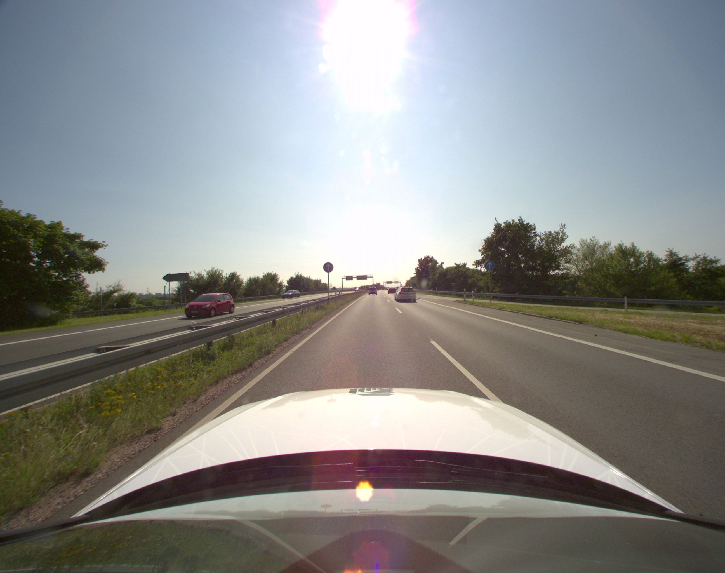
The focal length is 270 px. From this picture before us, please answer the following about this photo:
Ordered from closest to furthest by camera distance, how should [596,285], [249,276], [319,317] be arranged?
1. [319,317]
2. [596,285]
3. [249,276]

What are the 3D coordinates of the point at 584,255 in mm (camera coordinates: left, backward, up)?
(-30612, -38239, 4097)

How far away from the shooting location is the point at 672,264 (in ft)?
91.7

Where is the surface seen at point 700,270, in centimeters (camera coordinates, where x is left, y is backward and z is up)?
(-3335, -2718, 137)

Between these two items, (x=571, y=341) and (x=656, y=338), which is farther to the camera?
(x=656, y=338)

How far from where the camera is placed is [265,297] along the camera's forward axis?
48.0 meters

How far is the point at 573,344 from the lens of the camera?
6.68m

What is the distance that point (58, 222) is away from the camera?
17144 millimetres

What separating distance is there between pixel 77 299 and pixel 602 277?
137 ft

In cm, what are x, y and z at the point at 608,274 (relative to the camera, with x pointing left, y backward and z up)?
(-2261, -2543, 93)

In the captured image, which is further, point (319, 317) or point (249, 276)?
point (249, 276)

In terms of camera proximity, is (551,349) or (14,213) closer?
(551,349)

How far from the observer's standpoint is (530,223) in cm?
3330

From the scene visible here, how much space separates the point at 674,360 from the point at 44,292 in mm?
25823

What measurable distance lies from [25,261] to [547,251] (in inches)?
1631

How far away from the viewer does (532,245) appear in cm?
3041

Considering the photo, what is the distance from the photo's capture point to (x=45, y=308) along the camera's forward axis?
608 inches

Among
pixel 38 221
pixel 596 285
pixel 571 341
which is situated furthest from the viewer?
pixel 596 285

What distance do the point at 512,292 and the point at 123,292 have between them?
46.3 metres

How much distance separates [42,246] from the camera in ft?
46.9

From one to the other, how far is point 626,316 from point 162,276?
33.5 meters

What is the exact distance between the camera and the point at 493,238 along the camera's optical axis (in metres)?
34.8

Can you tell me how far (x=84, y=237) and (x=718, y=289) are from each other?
5184cm
